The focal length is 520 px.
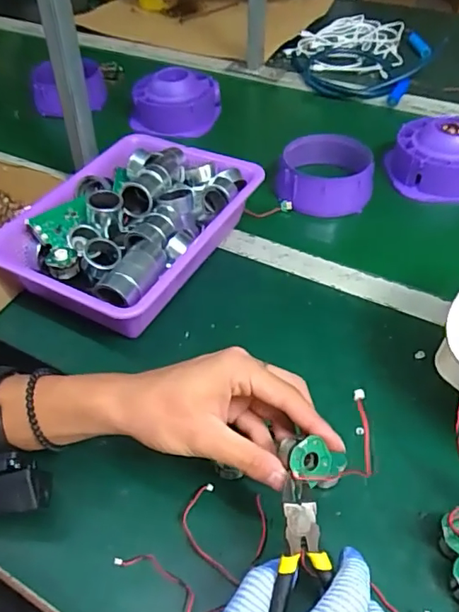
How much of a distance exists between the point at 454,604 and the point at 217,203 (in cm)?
42.4

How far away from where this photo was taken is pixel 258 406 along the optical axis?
1.229 ft

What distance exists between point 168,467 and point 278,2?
988 millimetres

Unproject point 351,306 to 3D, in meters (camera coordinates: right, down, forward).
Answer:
(0.127, 0.001, 0.551)

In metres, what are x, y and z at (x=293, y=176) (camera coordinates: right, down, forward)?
(0.077, -0.158, 0.645)

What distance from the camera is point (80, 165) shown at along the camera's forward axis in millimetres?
619

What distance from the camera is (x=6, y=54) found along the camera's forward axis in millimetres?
1218

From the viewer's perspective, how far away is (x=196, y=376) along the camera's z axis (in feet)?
1.135

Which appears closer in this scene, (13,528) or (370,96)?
(13,528)

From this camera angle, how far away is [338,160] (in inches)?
27.72

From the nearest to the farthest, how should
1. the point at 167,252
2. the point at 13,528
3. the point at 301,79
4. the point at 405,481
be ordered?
the point at 13,528, the point at 405,481, the point at 167,252, the point at 301,79

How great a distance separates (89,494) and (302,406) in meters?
0.191

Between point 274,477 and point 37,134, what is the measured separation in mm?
735

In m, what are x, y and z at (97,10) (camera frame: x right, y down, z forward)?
(-0.281, -0.623, 1.110)

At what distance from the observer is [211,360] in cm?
34.9

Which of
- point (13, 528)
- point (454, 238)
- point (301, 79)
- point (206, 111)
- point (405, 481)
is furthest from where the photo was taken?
point (301, 79)

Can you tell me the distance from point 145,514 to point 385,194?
51.3 cm

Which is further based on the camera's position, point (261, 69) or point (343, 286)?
point (261, 69)

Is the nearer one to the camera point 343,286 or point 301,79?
point 343,286

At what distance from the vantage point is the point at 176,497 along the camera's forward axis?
0.403 m

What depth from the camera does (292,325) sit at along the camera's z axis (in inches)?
20.98

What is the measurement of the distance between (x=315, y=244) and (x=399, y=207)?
0.124 m

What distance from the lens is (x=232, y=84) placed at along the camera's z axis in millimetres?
907
